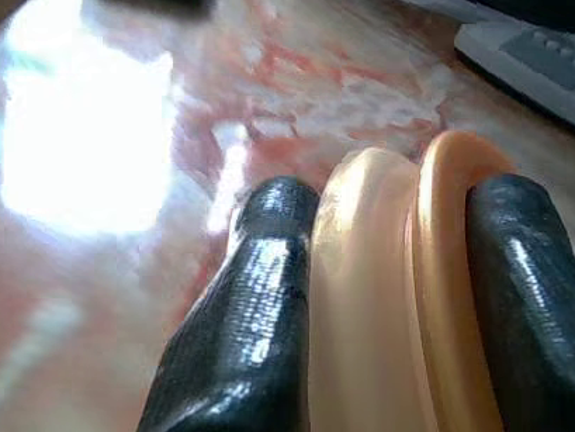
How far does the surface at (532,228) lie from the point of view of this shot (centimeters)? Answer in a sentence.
It's 7.9cm away.
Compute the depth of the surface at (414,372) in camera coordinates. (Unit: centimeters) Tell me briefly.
Roughly 7.6cm.
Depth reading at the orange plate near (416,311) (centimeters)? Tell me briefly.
Approximately 7.8cm.
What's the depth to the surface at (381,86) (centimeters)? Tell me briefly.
Somewhere near 47.3cm.
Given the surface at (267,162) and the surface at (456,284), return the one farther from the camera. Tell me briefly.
The surface at (267,162).
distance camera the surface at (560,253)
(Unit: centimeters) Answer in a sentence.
It's roughly 7.3cm from the lens.
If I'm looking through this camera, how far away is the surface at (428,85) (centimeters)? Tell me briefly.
Estimated at 51.5cm.
